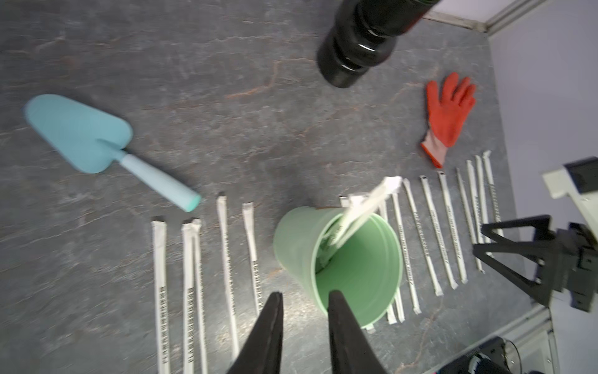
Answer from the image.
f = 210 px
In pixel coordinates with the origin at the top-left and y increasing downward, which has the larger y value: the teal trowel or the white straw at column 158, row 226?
the white straw
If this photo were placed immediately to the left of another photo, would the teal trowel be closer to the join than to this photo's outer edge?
no
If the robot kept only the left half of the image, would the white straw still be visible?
yes
